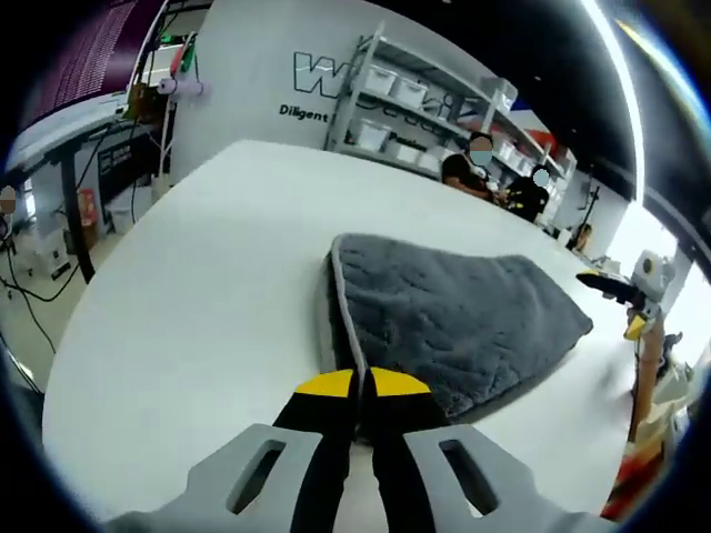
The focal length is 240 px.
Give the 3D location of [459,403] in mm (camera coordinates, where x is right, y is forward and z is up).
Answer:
(52, 99, -71)

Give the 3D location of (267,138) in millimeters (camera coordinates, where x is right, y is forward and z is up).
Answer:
(-979, 2092, 1348)

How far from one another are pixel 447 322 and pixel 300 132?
2.592 metres

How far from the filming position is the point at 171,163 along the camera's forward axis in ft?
5.719

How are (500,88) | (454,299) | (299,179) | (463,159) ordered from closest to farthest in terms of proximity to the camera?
(454,299)
(299,179)
(463,159)
(500,88)

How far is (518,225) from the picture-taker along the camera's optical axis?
963mm

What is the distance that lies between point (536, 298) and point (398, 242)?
175 mm

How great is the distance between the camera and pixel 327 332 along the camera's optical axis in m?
0.148

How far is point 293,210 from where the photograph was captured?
0.302 metres

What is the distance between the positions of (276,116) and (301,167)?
2.084m

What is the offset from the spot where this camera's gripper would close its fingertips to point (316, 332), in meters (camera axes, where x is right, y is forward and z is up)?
(-0.027, 0.028, 0.006)

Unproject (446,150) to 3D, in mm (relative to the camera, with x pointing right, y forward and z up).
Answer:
(917, 2178, 1228)

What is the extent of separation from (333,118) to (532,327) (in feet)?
8.650

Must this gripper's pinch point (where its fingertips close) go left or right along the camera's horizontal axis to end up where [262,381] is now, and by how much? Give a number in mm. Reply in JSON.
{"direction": "left", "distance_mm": 51}

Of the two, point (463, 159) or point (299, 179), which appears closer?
point (299, 179)

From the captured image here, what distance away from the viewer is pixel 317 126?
85.92 inches

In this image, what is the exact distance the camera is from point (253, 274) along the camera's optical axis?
0.586ft

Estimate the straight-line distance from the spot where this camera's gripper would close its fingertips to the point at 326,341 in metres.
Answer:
0.027

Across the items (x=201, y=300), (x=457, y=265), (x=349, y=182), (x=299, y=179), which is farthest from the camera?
(x=349, y=182)

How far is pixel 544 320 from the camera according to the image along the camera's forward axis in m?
0.182

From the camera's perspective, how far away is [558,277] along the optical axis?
498 mm

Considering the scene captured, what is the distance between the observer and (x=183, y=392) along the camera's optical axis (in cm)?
8.4

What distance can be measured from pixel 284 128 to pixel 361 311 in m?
2.576

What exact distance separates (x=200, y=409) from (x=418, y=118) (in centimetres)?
310.5

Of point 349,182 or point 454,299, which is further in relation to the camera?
point 349,182

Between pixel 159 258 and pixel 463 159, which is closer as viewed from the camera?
pixel 159 258

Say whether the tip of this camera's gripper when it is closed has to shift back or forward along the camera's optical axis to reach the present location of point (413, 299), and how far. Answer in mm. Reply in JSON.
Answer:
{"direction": "forward", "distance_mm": 37}
